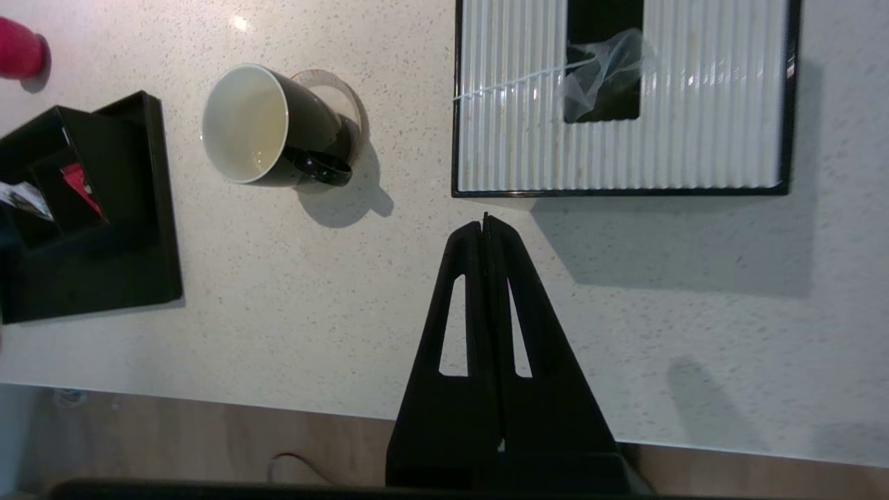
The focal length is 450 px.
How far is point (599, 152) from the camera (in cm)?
18.4
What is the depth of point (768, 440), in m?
0.29
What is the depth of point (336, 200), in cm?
42.6
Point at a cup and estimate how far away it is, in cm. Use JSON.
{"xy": [269, 134], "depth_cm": 37.1}
